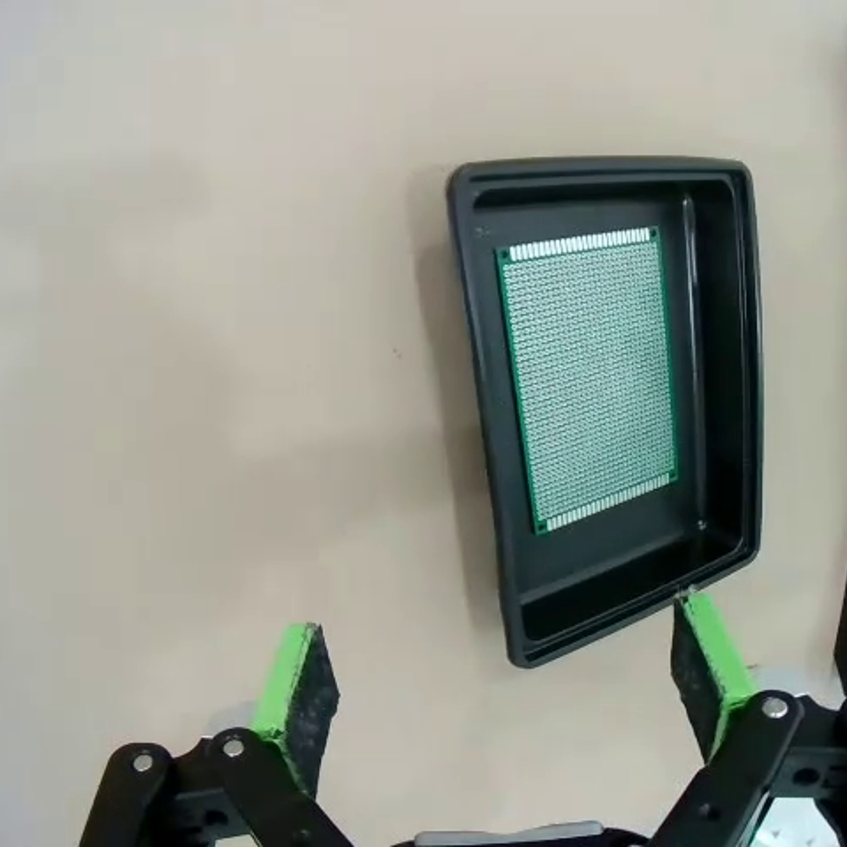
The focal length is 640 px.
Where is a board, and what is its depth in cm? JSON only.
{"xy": [588, 380], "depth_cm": 25.4}
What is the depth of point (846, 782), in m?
0.086
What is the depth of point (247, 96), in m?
0.171
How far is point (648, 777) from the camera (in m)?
0.341
